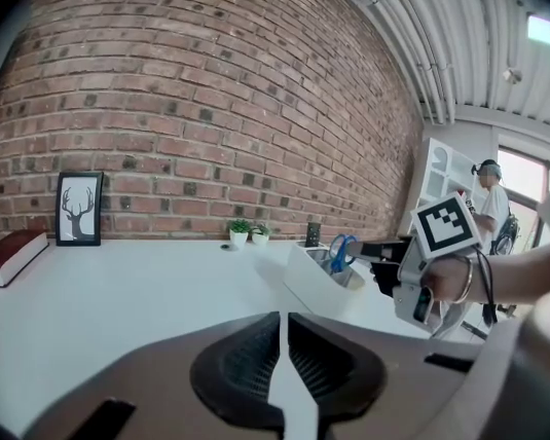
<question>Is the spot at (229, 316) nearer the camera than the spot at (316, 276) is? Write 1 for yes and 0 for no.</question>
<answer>1</answer>
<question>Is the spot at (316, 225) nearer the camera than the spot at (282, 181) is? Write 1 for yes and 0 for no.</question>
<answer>1</answer>
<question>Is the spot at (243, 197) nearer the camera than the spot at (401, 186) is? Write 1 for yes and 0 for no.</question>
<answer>1</answer>
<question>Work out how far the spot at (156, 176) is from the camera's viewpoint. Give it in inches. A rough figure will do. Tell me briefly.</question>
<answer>The spot at (156, 176) sits about 16in away.</answer>
